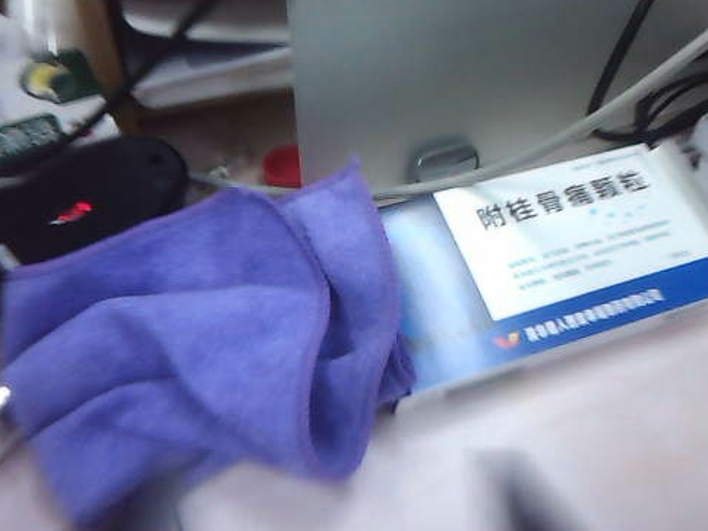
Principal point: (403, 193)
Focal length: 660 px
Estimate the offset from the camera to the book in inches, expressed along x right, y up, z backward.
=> (3.6, -0.9, -13.3)
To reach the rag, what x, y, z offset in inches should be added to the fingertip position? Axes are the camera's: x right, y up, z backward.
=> (-2.8, -0.8, -6.8)
